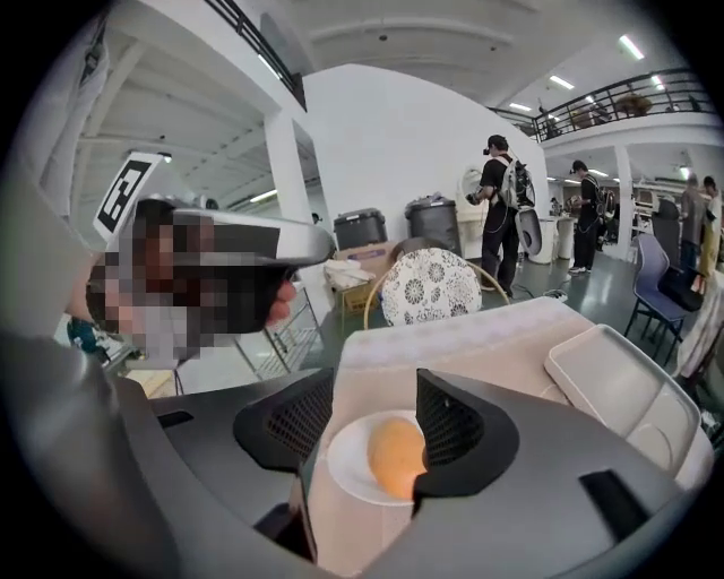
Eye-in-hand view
Between pixel <455, 292> and pixel <515, 299>, the lens is nearest to pixel <455, 292>.
Seen from the camera, pixel <365, 407> lies at a depth of 9.3 in.
The camera depth at pixel <524, 316> is 13.2 in.
Measured from the camera, the farther of pixel <391, 235> and pixel <428, 346> is pixel <391, 235>.
Pixel <515, 299> and pixel <365, 407> are 80.5 in apart.
From where the picture was taken, pixel <290, 227> is about 3.6 in away.
